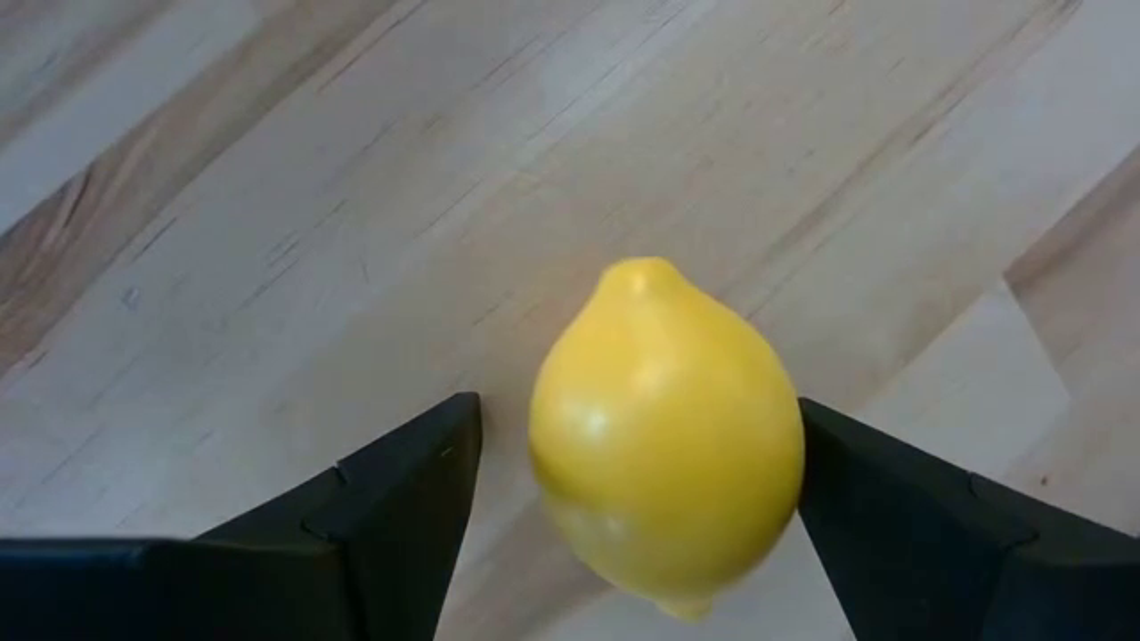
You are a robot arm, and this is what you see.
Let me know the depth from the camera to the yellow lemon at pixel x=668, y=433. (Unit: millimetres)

76 mm

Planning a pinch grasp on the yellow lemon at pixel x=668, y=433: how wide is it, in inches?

1.7 in

